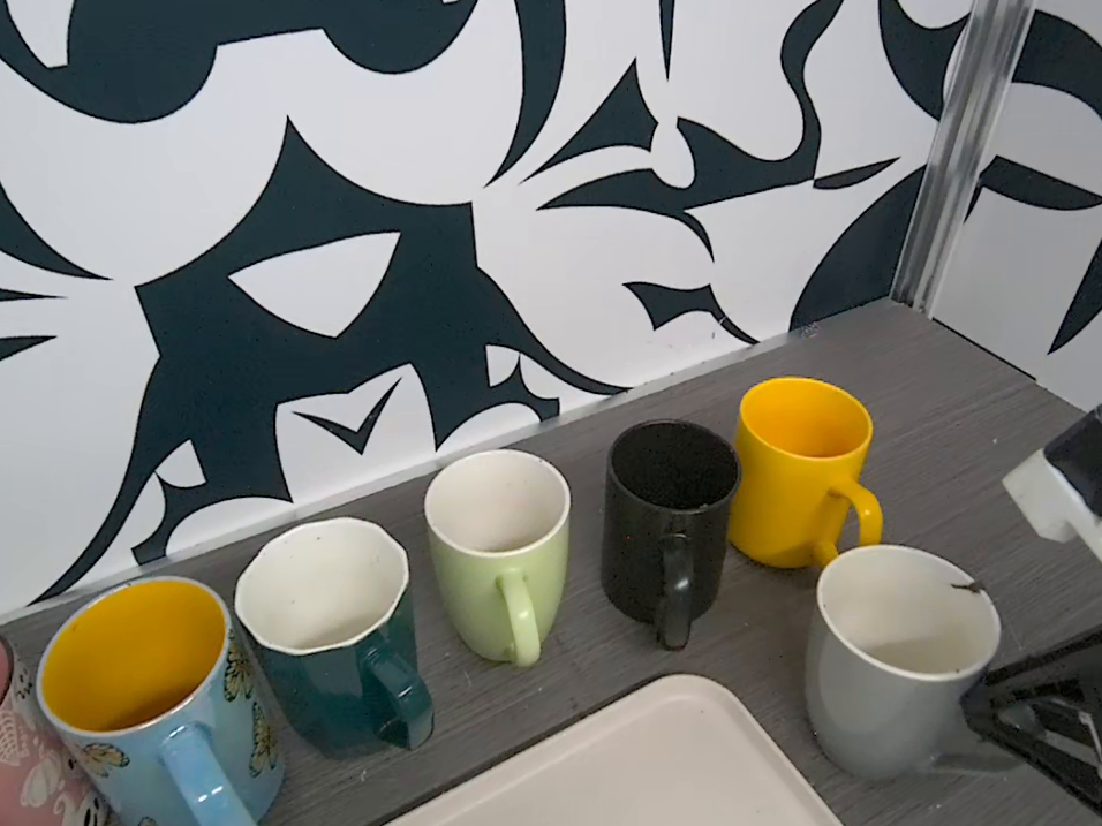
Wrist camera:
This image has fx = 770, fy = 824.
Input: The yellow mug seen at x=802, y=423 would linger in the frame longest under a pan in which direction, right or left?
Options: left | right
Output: right
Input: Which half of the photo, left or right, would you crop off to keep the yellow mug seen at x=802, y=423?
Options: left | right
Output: left
